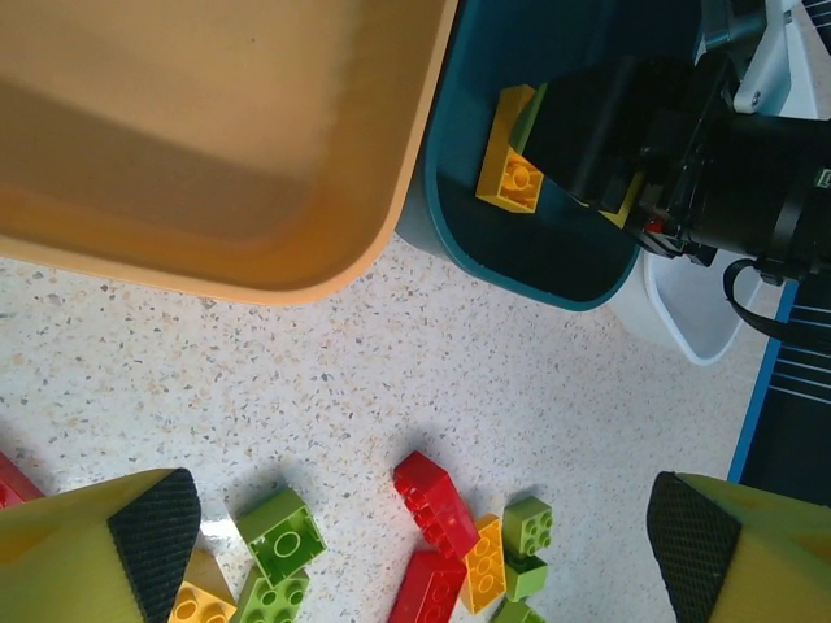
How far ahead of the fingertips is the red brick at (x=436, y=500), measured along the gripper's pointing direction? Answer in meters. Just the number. 0.139
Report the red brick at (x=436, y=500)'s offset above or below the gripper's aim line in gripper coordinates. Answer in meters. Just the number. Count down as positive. 0.153
